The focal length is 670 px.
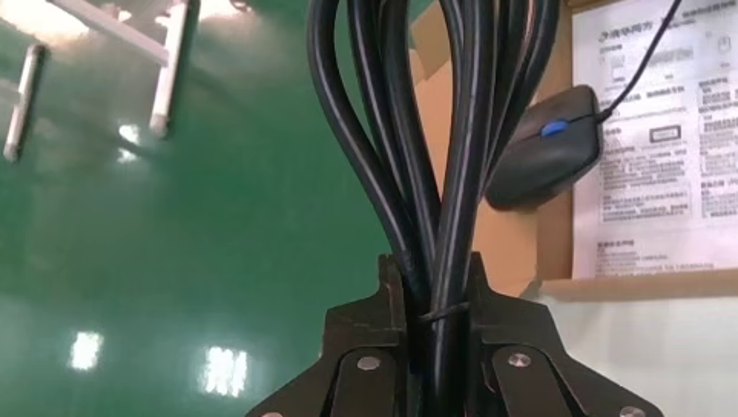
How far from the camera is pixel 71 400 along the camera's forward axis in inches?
78.86

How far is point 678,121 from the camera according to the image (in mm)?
458

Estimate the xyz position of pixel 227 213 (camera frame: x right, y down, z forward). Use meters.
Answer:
(-0.389, 0.018, 1.867)

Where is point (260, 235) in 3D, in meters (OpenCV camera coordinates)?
(-0.287, 0.074, 1.779)

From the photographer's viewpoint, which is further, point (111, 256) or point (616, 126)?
point (111, 256)

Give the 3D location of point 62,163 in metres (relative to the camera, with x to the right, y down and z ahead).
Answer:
(-1.058, -0.152, 2.354)

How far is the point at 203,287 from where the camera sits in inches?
72.37

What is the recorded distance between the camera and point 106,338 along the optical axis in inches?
78.55

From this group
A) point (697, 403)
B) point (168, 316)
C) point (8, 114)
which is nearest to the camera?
point (697, 403)

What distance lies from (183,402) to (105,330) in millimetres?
415

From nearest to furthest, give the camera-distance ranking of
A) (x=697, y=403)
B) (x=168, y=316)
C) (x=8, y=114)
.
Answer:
(x=697, y=403)
(x=168, y=316)
(x=8, y=114)

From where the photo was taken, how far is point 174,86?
2.136m

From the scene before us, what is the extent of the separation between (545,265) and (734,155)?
0.142 meters

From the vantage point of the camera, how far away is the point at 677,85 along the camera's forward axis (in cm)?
46.6

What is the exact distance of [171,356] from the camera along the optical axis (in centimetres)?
183.2

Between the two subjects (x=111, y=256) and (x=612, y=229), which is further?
(x=111, y=256)

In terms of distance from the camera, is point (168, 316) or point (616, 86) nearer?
point (616, 86)

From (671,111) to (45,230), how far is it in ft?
7.422

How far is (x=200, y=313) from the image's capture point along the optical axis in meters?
1.821

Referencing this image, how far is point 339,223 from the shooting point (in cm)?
164.5

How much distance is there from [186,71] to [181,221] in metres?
0.492

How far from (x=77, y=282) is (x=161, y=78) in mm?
701

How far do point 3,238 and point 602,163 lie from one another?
2.444 metres
